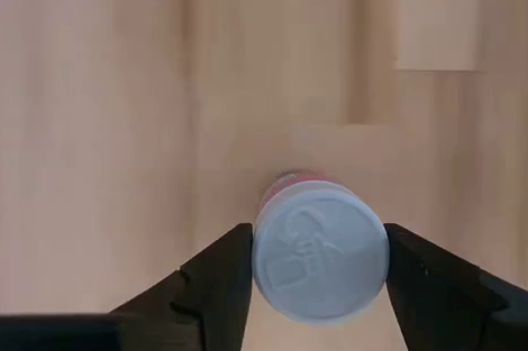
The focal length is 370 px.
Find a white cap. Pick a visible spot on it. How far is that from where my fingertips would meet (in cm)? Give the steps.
Where the fingertips would meet: pixel (322, 238), depth ≈ 10.9 cm
White cap: pixel (320, 247), depth ≈ 9.1 cm
Forward = object depth - fingertip depth = 9.1 - 10.9 = -1.8 cm
Right of the fingertips ≈ -0.2 cm
Down from the fingertips ≈ -0.1 cm
Straight-line distance = sqrt(forward^2 + right^2 + down^2) = sqrt((-1.8)^2 + (-0.2)^2 + (-0.1)^2) = 1.8 cm
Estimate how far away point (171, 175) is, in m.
0.164
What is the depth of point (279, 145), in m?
0.167
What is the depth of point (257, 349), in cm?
17.5
